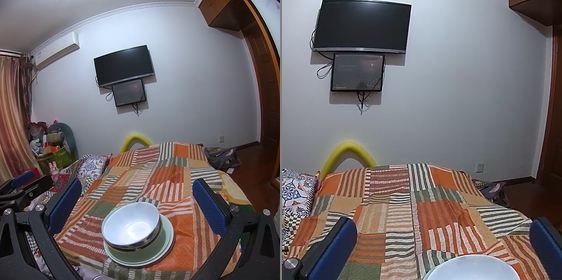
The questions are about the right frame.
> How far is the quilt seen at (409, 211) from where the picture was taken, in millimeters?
Measured from the camera, the quilt seen at (409, 211) is 655 mm away.
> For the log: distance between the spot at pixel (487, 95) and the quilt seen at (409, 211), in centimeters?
A straight line from the spot at pixel (487, 95) to the quilt seen at (409, 211) would be 161.7 cm long.
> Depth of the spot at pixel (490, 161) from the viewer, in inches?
From the viewpoint of this photo, the spot at pixel (490, 161) is 84.5 in away.
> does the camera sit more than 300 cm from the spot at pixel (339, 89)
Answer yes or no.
no
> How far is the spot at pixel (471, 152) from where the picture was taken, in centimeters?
Measured from the camera, the spot at pixel (471, 152) is 203.9 cm away.
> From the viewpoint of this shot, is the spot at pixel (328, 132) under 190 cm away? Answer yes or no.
yes
